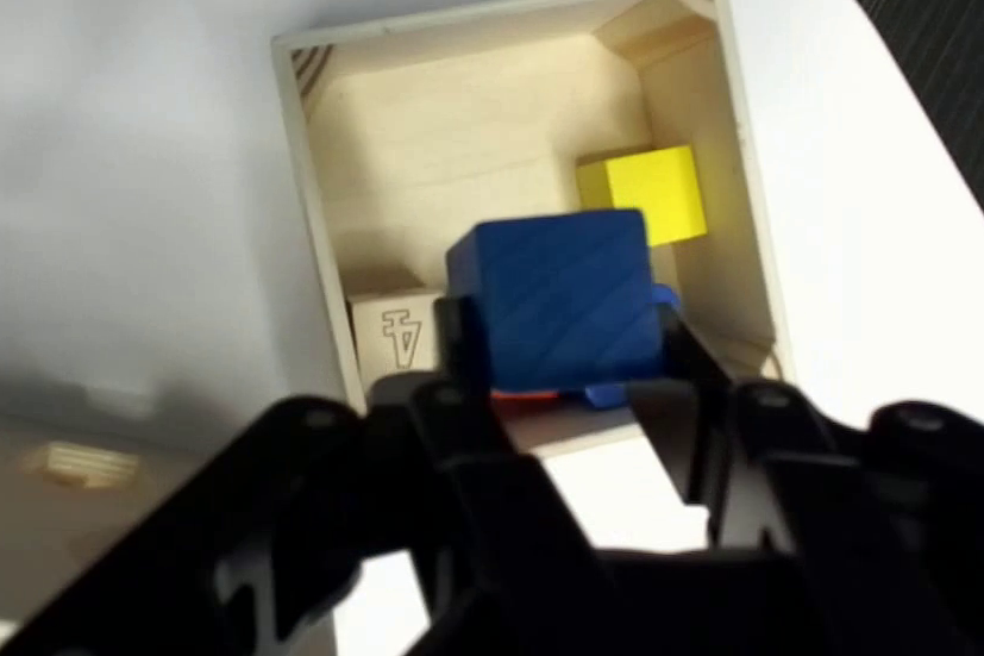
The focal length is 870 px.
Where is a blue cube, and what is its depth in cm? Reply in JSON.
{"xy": [546, 270], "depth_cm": 15.3}
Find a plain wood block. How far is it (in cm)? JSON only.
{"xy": [393, 324], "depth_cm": 27.2}
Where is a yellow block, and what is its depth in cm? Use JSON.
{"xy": [641, 181], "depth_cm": 28.5}
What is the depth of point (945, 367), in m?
0.34
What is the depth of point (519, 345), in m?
0.15
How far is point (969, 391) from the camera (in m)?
0.34
